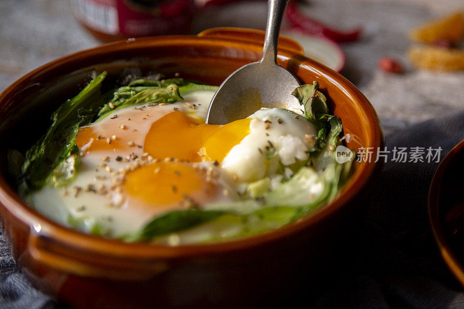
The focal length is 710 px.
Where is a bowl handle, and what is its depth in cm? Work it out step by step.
Position in the image: (250, 37)
Edge pixels: (200, 32), (301, 47)
Span in pixels = √((301 − 200)² + (47 − 32)²) = 102 px
Real span ≈ 4.6 cm
Depth = focal length × real span / span in pixels = 710 × 4.6 / 102 = 32.0 cm
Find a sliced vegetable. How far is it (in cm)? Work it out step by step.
Position in the image: (60, 135)
Edge pixels: (22, 189), (105, 72)
Span in pixels = √((105 − 22)² + (189 − 72)²) = 143 px
Real span ≈ 5.7 cm
Depth = focal length × real span / span in pixels = 710 × 5.7 / 143 = 28.3 cm
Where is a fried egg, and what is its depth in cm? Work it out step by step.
Position in the image: (170, 162)
Edge pixels: (31, 197), (314, 127)
Span in pixels = √((314 − 31)² + (197 − 127)²) = 292 px
Real span ≈ 10.8 cm
Depth = focal length × real span / span in pixels = 710 × 10.8 / 292 = 26.3 cm
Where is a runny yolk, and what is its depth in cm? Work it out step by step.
Position in the image: (193, 138)
Edge pixels: (145, 139), (249, 132)
Span in pixels = √((249 − 145)² + (139 − 132)²) = 104 px
Real span ≈ 4.0 cm
Depth = focal length × real span / span in pixels = 710 × 4.0 / 104 = 27.3 cm
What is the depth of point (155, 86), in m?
0.31
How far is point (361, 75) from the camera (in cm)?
43.7
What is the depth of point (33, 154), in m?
0.27
